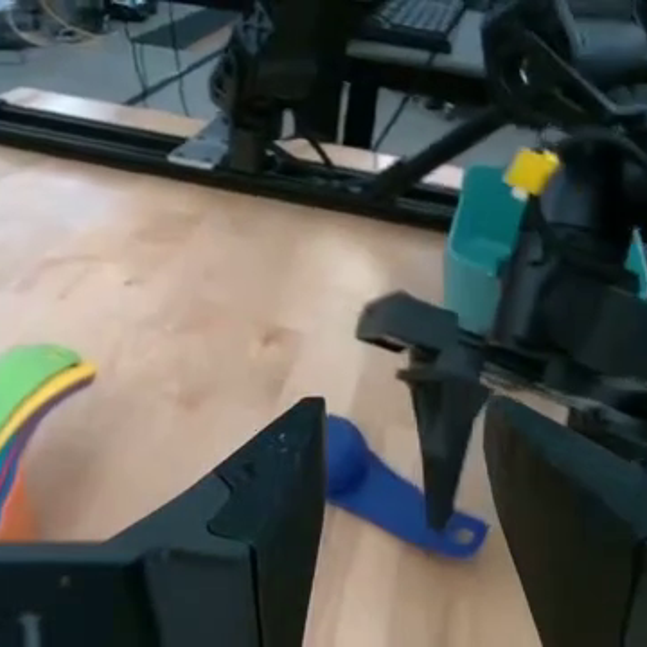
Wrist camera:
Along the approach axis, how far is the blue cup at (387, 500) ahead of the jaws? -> 18.0 cm
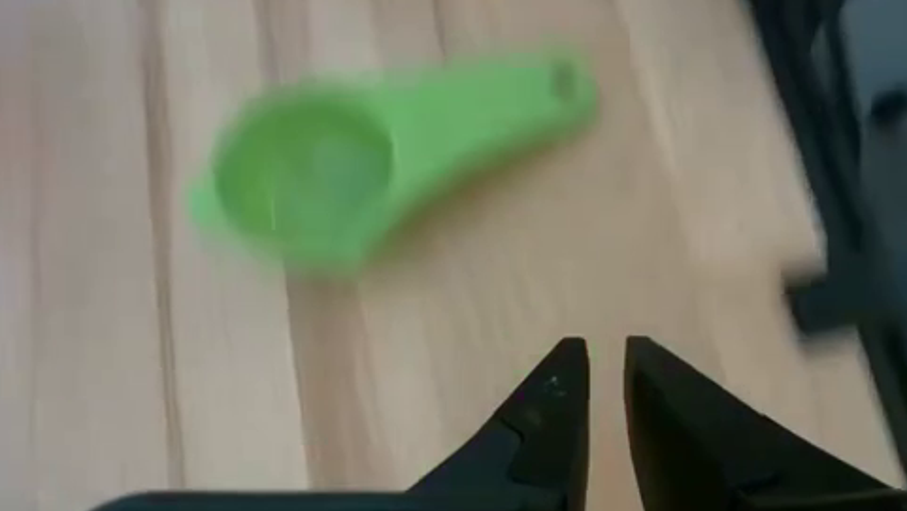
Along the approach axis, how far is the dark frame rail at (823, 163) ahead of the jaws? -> 11.7 cm
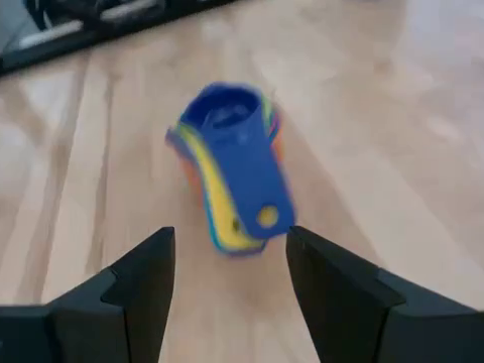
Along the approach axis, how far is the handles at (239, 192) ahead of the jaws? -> 7.5 cm
